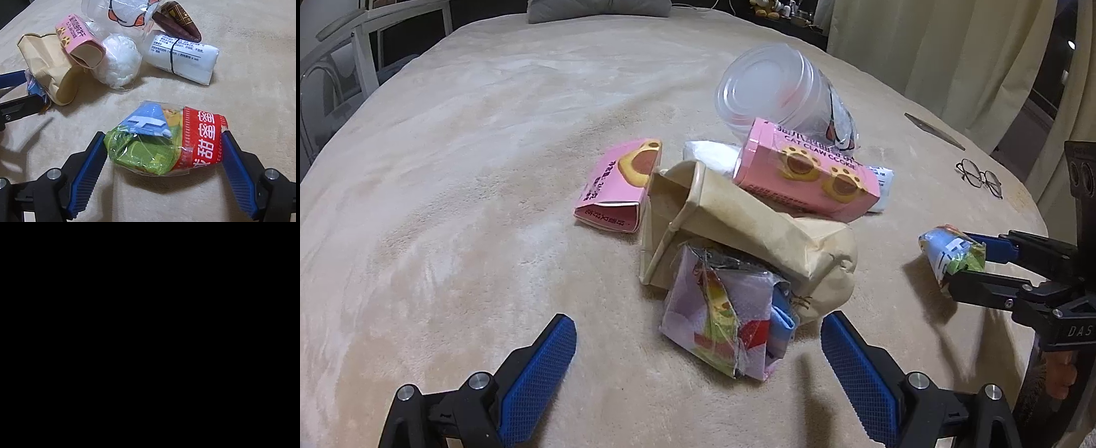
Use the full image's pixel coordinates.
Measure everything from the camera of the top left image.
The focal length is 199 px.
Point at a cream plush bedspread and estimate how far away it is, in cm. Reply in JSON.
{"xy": [276, 7], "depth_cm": 25.5}
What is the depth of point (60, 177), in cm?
6.8
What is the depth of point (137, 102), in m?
0.178
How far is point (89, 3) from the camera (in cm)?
17.2
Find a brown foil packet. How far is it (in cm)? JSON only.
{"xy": [180, 21], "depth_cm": 18.8}
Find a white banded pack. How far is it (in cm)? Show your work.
Position in the image: (180, 58)
Endpoints: (141, 46), (214, 67)
Size in the image = √((214 - 141)² + (67 - 46)²) = 76 px
Actual size ≈ 7.0 cm
Depth = focal length × actual size / size in the image = 199 × 7.0 / 76 = 18.3 cm
